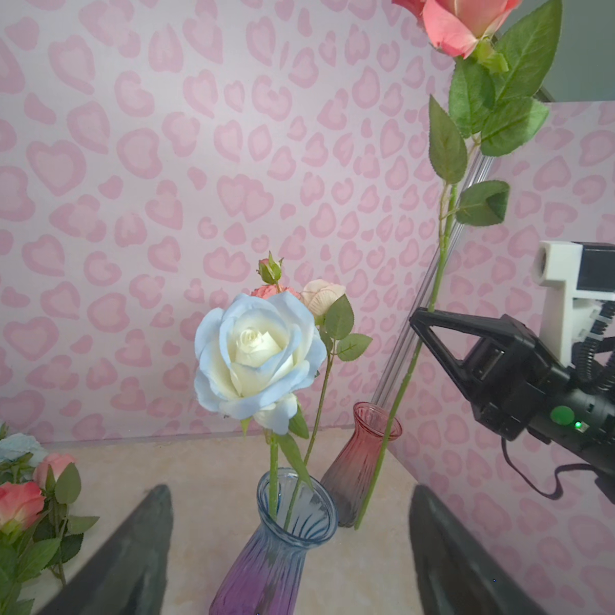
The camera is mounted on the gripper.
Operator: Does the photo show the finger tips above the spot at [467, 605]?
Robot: Yes.
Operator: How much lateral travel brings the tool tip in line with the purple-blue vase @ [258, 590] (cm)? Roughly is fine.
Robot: That's 3 cm to the left.
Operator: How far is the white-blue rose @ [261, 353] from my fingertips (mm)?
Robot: About 107 mm.
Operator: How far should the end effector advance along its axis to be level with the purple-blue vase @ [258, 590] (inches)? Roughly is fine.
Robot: Looks like 6 in.
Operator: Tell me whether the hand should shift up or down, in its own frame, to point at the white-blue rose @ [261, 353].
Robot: The gripper should go down.
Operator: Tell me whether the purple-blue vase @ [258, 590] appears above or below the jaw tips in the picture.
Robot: The purple-blue vase @ [258, 590] appears below the jaw tips in the picture.
